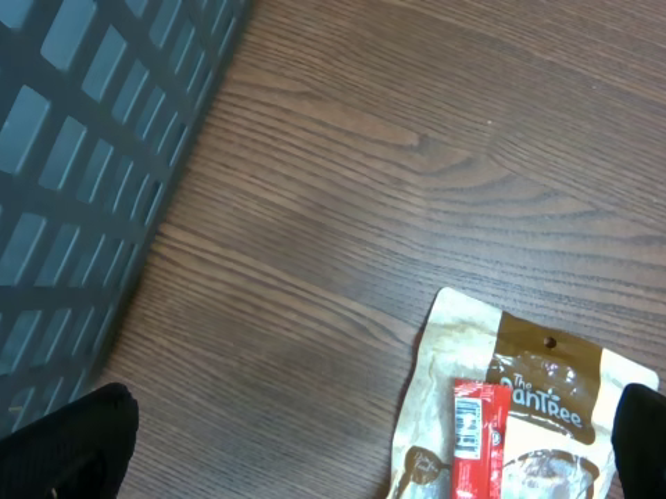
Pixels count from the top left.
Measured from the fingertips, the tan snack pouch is 22.6 cm away.
